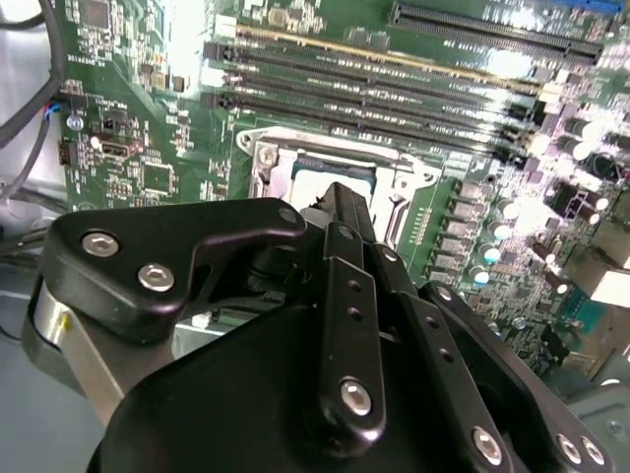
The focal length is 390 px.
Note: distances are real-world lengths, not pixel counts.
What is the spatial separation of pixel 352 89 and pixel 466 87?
5.2 cm

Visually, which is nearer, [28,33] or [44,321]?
[44,321]

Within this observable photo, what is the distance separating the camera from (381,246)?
132mm

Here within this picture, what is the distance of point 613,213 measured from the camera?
20.1cm

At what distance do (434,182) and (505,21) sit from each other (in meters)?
0.077

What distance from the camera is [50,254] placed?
0.070 meters

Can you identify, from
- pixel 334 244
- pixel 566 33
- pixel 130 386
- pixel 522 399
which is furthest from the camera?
pixel 566 33

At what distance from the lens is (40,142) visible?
0.170 m

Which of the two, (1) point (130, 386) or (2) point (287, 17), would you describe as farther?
(2) point (287, 17)

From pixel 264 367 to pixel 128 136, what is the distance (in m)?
0.171

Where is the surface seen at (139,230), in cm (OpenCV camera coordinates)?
(-3.7, -0.1, 8.2)

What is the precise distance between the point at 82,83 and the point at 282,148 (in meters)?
0.103

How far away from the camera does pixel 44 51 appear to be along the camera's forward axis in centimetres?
19.3

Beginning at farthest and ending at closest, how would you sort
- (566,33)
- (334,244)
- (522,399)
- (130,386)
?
1. (566,33)
2. (334,244)
3. (522,399)
4. (130,386)

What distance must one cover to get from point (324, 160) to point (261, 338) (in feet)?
0.431

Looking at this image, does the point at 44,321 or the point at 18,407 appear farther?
the point at 18,407

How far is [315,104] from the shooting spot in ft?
0.609

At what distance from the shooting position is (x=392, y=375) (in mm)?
84

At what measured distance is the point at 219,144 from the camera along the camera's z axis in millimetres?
199

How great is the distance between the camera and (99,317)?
71mm

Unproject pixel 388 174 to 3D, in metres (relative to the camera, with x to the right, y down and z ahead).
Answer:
(0.037, -0.029, 0.196)

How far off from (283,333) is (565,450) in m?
0.062

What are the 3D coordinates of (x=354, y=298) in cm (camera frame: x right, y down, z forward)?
(1.0, 1.5, 9.0)
